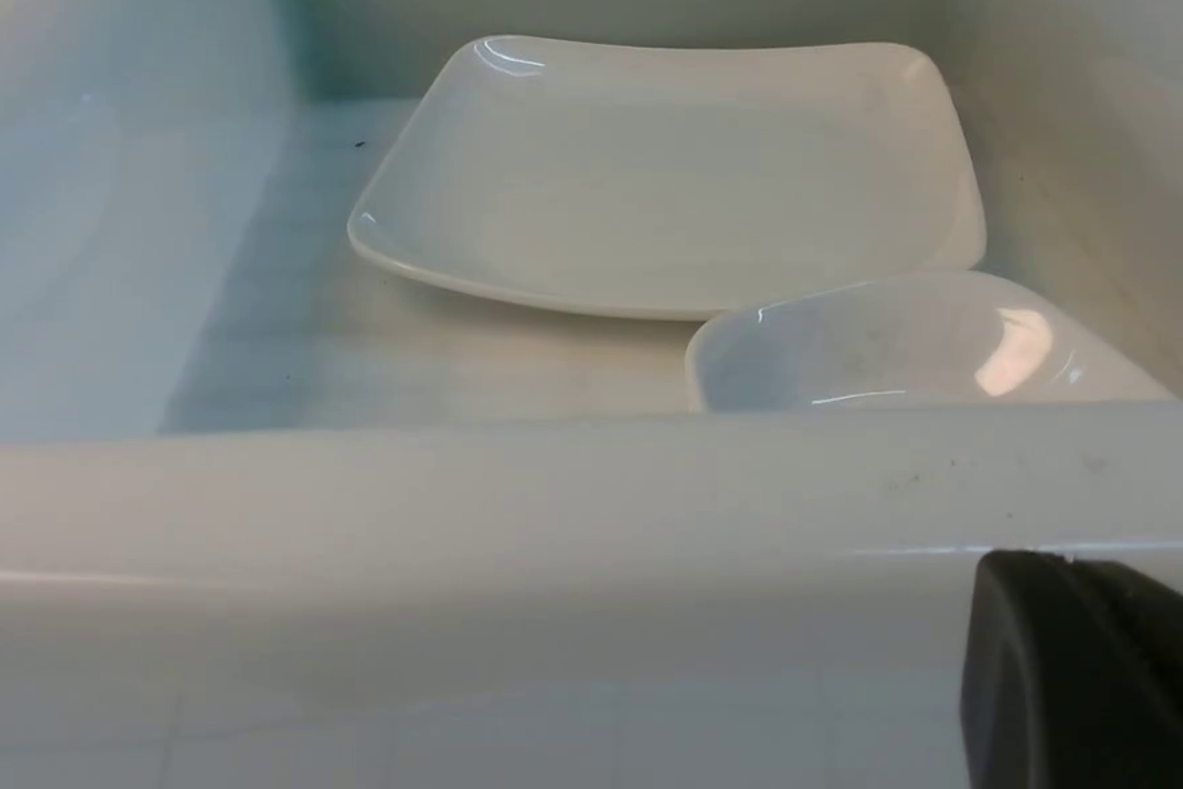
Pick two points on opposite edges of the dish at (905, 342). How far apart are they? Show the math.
Physical size ~ 11.7 cm
Edge pixels: (690, 346), (1096, 334)
Size in the image = sqrt((1096 - 690)**2 + (346 - 334)**2) = 406 px
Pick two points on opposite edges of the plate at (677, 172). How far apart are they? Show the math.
Physical size ~ 23.7 cm
Edge pixels: (375, 173), (977, 185)
Size in the image = sqrt((977 - 375)**2 + (185 - 173)**2) = 602 px
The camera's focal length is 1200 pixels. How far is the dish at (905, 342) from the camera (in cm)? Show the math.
Depth = focal length * physical size / size in the image = 1200 * 11.7 / 406 = 34.6 cm
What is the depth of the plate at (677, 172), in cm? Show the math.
Depth = focal length * physical size / size in the image = 1200 * 23.7 / 602 = 47.2 cm
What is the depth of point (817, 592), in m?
0.139
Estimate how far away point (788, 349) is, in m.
0.363
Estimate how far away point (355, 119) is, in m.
0.563
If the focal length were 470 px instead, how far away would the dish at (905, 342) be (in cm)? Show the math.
Depth = focal length * physical size / size in the image = 470 * 11.7 / 406 = 13.5 cm
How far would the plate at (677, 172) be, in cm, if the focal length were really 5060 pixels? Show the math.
Depth = focal length * physical size / size in the image = 5060 * 23.7 / 602 = 199.2 cm
